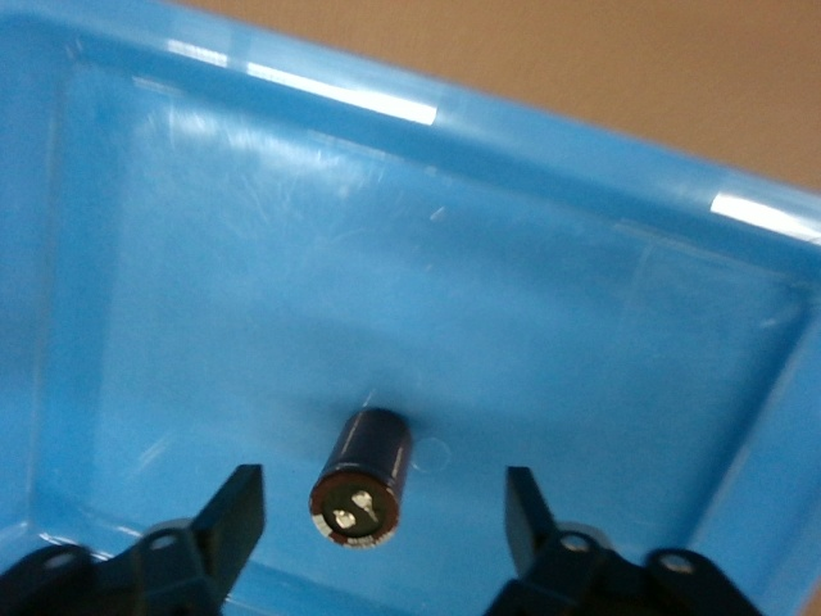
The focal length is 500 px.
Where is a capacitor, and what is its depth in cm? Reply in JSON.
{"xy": [357, 488], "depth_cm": 15.8}
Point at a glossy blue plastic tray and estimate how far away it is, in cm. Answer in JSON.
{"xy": [266, 234], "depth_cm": 18.7}
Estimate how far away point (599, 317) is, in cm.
18.4
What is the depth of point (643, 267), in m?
0.177
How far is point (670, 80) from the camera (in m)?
0.162
